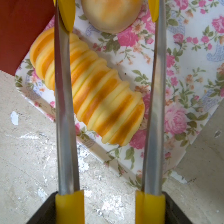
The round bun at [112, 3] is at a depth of 5.9 in.
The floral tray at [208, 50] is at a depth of 7.4 in.
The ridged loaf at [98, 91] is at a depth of 5.8 in.
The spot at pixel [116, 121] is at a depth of 5.8 in.
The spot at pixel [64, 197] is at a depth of 2.9 in.
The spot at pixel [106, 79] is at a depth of 6.0 in.
